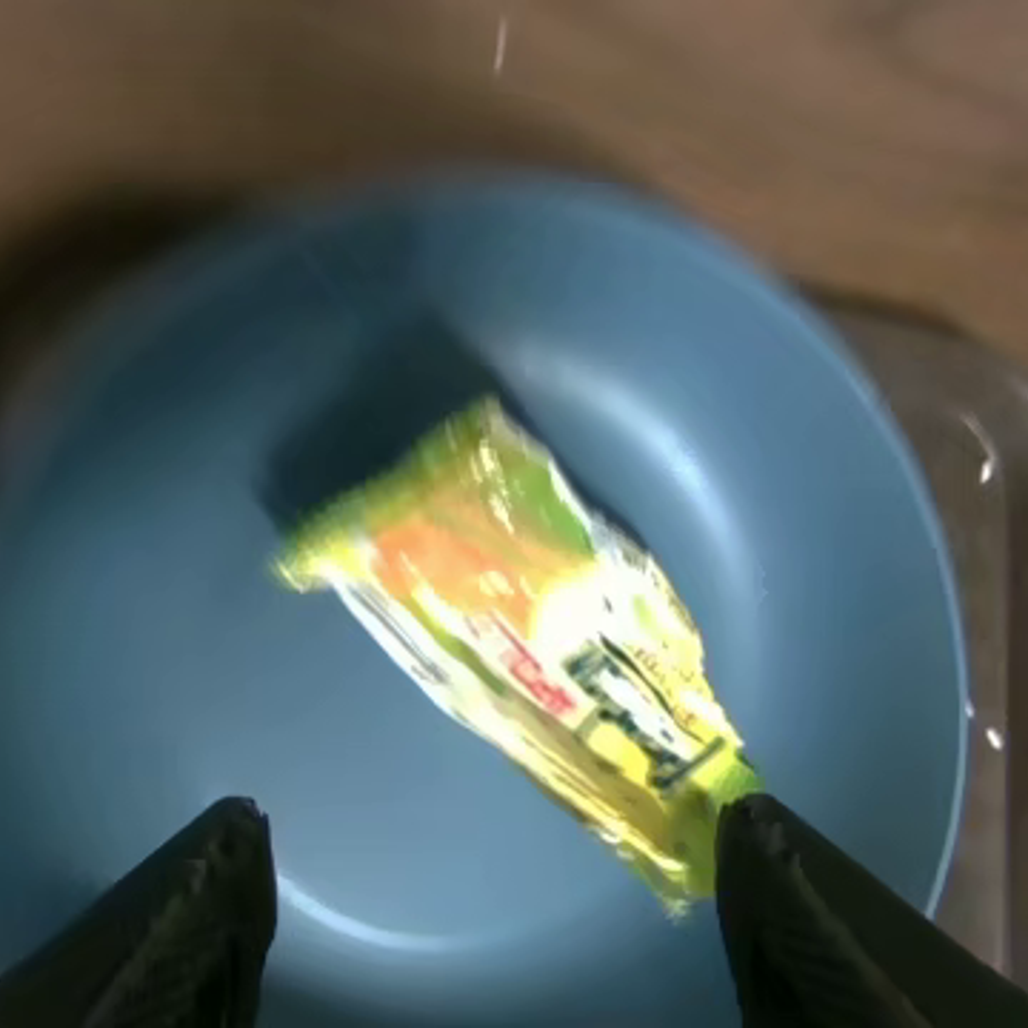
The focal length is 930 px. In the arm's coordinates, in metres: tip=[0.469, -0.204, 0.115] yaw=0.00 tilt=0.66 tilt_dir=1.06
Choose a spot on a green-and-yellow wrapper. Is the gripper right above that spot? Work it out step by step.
Green-and-yellow wrapper: at (509, 595)
Where the gripper would land: (291, 721)
Gap right in the picture: about 0.043 m
Gap up in the picture: about 0.028 m
Picture right, in the arm's axes = (cos(yaw), sin(yaw)) = (cos(0.00), sin(0.00)) = (1.000, 0.000)
Picture up, in the arm's axes = (-sin(yaw), cos(yaw)) = (0.000, 1.000)
Move = gap right * picture right + gap up * picture up = 0.043 * (1.000, 0.000) + 0.028 * (0.000, 1.000) = (0.043, 0.028) m
Goal = tip + move = (0.469, -0.204) + (0.043, 0.028) = (0.512, -0.176) m
Length of the move = sqrt(0.043^2 + 0.028^2) = 0.051 m
Lined up (within 0.02 m)? 0.051 >= 0.02, so no
